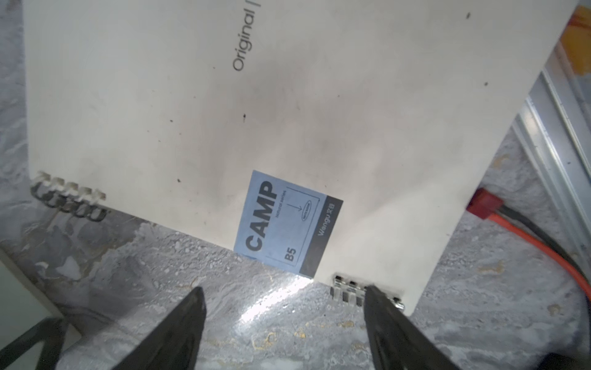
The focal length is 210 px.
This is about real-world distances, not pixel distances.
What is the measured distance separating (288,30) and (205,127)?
0.067 metres

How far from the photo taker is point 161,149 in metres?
0.129

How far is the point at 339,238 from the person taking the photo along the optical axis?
13.3 cm

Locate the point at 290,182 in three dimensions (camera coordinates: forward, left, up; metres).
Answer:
(0.127, -0.002, 0.000)

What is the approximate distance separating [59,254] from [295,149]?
0.629 ft

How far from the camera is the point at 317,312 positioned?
0.149 m

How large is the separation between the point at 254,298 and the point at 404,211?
0.116 meters

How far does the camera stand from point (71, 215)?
0.147m

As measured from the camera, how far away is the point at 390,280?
13.7 cm

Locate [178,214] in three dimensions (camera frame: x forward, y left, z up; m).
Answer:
(0.139, 0.073, -0.021)

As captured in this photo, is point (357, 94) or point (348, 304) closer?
point (357, 94)

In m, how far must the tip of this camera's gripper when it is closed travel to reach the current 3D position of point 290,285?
0.053

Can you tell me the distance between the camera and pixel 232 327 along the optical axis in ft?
0.517

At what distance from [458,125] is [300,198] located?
94mm

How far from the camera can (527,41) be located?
10.0 centimetres

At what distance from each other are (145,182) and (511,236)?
227 mm

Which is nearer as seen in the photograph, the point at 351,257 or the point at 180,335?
the point at 180,335

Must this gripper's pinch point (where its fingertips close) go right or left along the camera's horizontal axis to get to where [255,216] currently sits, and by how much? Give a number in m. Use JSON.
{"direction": "left", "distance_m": 0.021}

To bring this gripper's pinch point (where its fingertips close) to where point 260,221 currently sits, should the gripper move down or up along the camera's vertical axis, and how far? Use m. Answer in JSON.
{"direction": "up", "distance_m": 0.026}

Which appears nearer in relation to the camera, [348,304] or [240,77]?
[240,77]

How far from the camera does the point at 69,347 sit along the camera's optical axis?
17.6 centimetres

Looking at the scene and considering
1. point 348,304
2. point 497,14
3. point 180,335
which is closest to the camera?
point 180,335

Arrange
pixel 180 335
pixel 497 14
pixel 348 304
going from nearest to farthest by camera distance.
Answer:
pixel 180 335 → pixel 497 14 → pixel 348 304

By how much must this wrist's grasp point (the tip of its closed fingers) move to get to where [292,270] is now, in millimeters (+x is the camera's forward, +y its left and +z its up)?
(46, -3, -6)

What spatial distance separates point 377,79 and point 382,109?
14 millimetres

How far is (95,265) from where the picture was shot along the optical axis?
155 mm

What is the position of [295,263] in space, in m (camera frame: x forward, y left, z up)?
(0.140, -0.006, -0.052)
